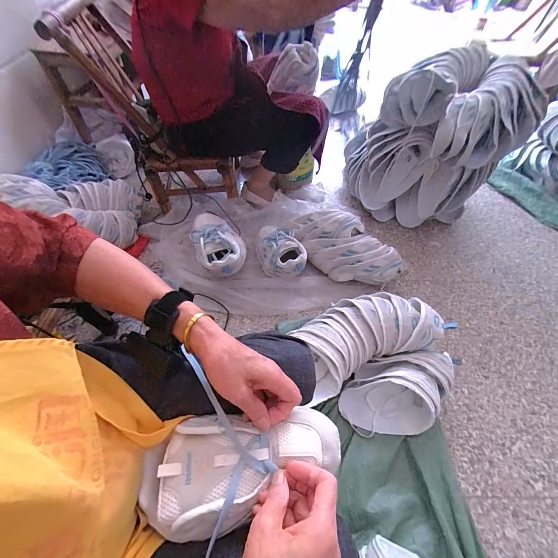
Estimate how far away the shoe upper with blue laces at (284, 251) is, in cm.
93.8
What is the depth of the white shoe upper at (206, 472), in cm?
30.0
